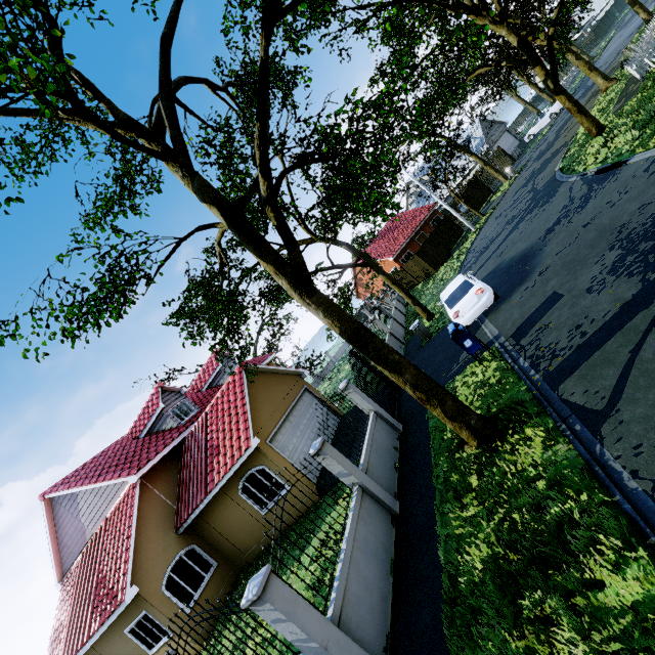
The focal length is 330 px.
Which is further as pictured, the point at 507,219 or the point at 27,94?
the point at 507,219

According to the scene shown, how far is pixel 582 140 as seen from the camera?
17625mm

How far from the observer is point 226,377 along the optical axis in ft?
78.1

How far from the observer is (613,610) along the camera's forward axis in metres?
3.34

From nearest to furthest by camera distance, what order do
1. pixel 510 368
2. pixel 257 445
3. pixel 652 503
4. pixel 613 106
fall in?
pixel 652 503 → pixel 510 368 → pixel 257 445 → pixel 613 106

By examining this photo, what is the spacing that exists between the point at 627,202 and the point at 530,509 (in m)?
9.18

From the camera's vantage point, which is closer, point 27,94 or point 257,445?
point 27,94

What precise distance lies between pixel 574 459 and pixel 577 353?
96.6 inches

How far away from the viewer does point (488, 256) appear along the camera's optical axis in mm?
17766

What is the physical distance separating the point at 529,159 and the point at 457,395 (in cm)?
3112

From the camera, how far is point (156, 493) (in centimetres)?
1477

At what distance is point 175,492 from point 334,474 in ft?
37.3

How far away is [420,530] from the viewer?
655cm

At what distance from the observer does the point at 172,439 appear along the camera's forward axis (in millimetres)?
16828

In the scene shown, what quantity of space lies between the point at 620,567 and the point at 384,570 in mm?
4007

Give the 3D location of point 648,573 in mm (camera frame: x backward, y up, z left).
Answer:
(-3340, -2510, -3272)

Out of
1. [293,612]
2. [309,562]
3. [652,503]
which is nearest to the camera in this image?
[652,503]

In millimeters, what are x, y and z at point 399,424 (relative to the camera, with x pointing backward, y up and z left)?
(-11031, -3258, -2430)

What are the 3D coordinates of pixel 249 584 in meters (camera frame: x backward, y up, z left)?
(-4.66, -3.66, 1.11)

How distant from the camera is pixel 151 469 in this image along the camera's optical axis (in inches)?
609

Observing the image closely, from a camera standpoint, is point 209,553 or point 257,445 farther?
point 209,553

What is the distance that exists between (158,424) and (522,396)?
1831cm

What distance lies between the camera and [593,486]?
14.1 ft
